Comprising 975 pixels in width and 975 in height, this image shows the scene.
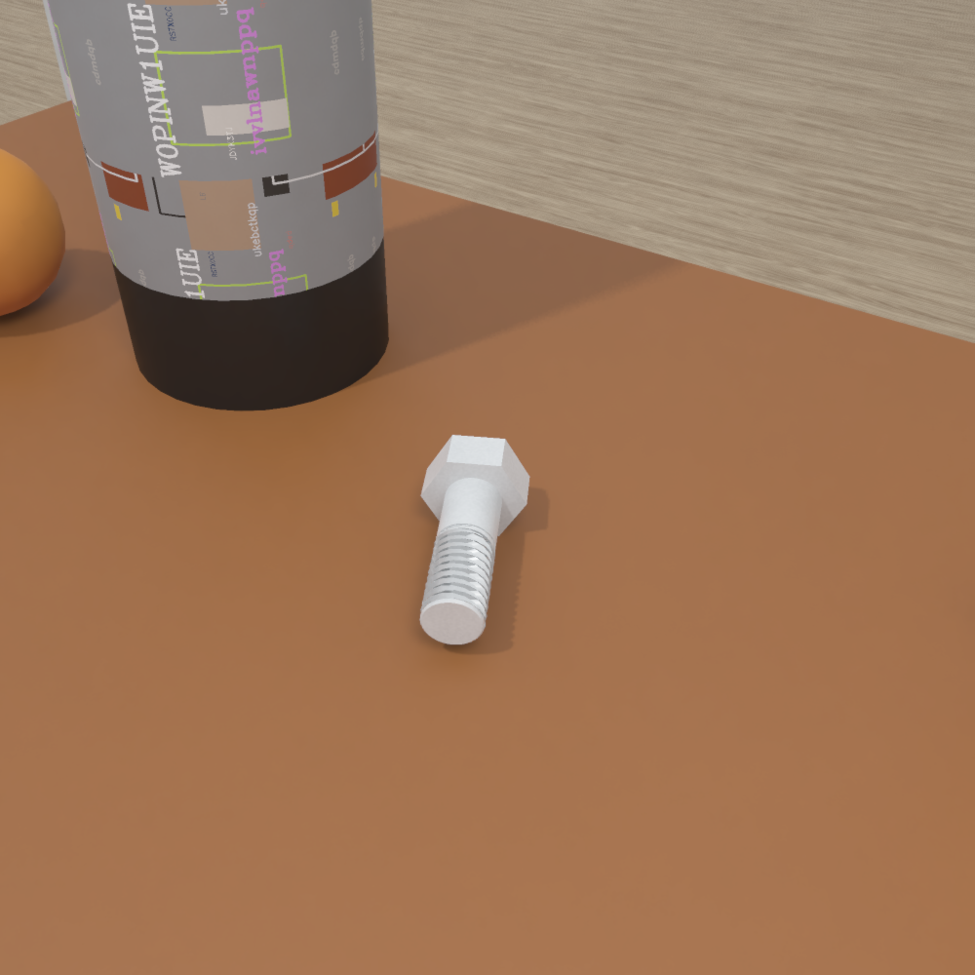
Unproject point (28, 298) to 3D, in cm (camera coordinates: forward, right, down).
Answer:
(35.1, -16.1, -6.6)

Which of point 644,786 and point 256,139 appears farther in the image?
point 256,139

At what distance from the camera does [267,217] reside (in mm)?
281

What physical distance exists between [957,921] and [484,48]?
3168 mm

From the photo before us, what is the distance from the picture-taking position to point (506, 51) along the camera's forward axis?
9.869ft

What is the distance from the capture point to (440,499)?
0.888 ft

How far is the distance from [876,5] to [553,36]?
4.032 feet

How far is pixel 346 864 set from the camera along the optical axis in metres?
0.202

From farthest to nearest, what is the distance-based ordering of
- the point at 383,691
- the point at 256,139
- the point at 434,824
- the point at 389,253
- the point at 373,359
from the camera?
the point at 389,253
the point at 373,359
the point at 256,139
the point at 383,691
the point at 434,824

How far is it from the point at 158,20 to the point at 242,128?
3.1 cm

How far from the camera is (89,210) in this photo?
43.1cm

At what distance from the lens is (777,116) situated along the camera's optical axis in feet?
8.601

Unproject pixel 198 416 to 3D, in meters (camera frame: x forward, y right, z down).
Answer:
(0.317, -0.092, -0.022)

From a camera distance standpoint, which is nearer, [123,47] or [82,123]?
[123,47]

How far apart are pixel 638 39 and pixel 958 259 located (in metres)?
1.533

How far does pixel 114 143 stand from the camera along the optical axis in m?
0.271

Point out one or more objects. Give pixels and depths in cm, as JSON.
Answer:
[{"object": "bolt", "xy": [468, 531], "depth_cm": 25.0}]

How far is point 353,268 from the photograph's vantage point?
0.310 metres
